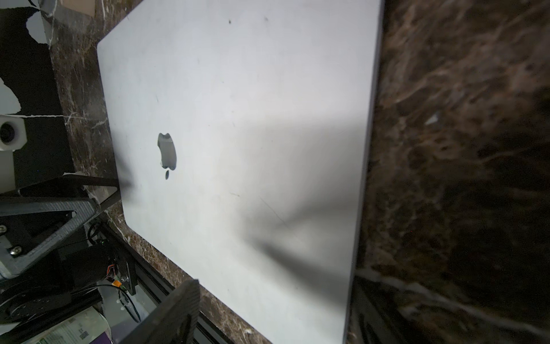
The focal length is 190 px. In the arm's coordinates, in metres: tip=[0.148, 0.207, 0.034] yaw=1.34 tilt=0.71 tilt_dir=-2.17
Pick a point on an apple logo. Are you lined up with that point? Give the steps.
Apple logo: pixel (165, 142)
Spot straight below the gripper: (295, 266)
Error right in the image: about -0.132 m
Error up in the image: about 0.060 m
Image right, in the arm's axes = (cos(yaw), sin(yaw)) = (cos(1.34), sin(1.34)) = (0.229, 0.973)
Image up, in the arm's axes = (-sin(yaw), cos(yaw)) = (-0.973, 0.229)
Move = error right * image right + error up * image up = -0.132 * (0.229, 0.973) + 0.060 * (-0.973, 0.229) = (-0.089, -0.115) m
New position = tip + move = (0.148, 0.207) + (-0.089, -0.115) = (0.059, 0.092) m
Length of the move = sqrt((-0.089)^2 + (-0.115)^2) = 0.145 m
Lined up (within 0.02 m)? 0.145 >= 0.02, so no
